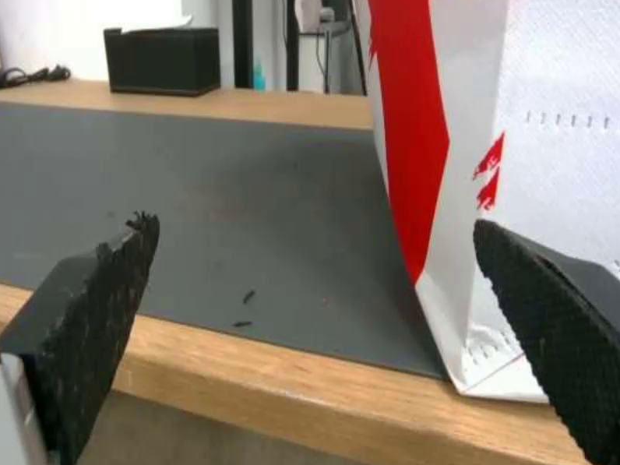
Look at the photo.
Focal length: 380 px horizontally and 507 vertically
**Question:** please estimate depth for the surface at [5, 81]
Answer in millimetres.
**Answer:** 792 millimetres

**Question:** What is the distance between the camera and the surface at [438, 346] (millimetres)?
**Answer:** 213 millimetres

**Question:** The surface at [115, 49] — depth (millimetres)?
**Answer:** 734 millimetres

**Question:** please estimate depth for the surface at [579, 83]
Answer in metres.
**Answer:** 0.164 metres

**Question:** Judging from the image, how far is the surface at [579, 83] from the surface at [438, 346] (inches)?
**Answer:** 4.5 inches

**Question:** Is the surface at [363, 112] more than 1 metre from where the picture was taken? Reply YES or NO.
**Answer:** NO

